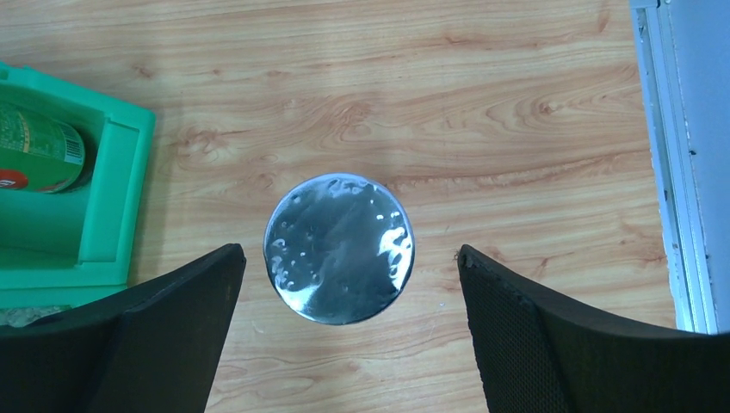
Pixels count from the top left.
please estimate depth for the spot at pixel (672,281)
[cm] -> 29.8
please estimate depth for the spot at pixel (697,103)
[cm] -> 33.5
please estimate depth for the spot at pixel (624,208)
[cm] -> 29.6
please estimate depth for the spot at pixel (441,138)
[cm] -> 29.3
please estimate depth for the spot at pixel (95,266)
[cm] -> 23.3
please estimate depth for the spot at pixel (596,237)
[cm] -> 29.4
